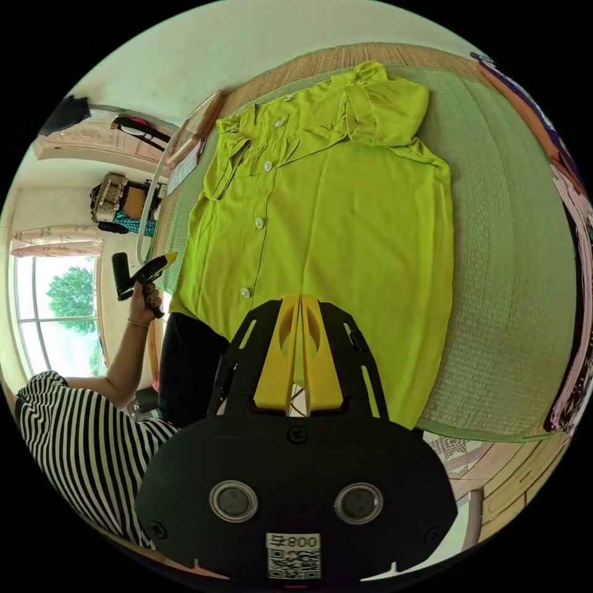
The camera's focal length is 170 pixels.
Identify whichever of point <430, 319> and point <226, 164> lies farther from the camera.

point <226, 164>

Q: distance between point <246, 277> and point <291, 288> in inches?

5.0in

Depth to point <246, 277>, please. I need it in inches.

15.0in

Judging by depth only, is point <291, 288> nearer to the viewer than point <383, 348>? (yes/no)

no

